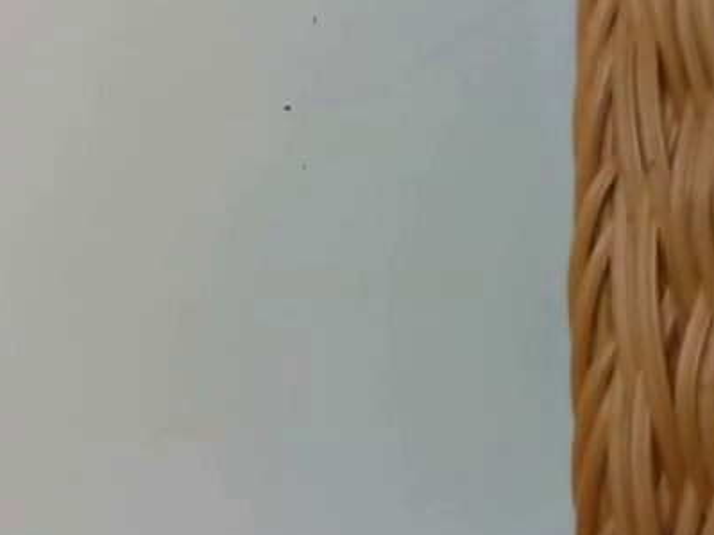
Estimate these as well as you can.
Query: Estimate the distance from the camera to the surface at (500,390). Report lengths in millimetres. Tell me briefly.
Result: 330 mm, roughly.
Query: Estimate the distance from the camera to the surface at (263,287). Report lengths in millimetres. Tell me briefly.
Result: 301 mm, roughly.
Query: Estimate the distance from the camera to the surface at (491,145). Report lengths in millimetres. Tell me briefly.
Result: 337 mm, roughly.
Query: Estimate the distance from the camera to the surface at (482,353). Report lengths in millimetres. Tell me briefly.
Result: 328 mm, roughly.
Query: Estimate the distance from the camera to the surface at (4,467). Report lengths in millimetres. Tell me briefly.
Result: 268 mm, roughly.
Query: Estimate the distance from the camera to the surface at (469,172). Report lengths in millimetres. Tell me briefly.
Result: 333 mm, roughly.
